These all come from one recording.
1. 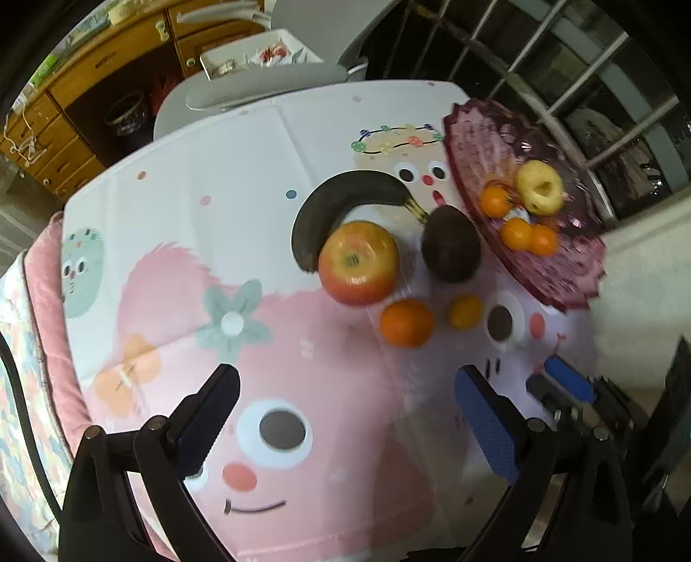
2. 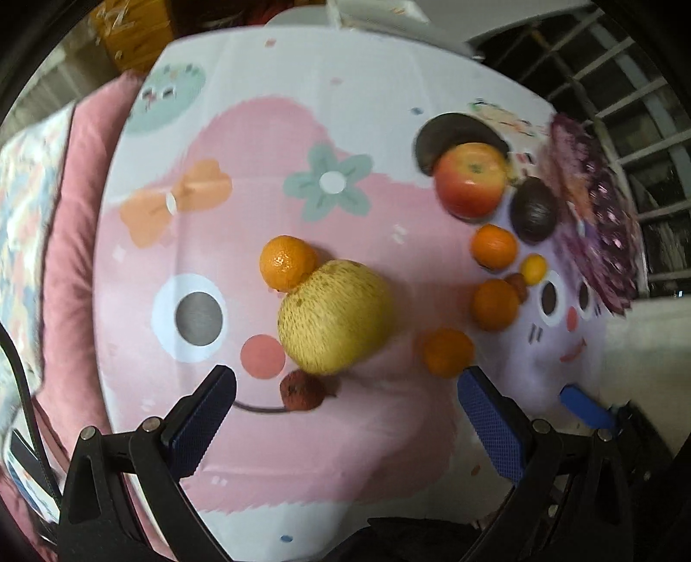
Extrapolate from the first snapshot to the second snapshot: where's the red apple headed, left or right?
right

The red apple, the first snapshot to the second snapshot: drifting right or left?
right

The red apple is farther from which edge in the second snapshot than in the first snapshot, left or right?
left

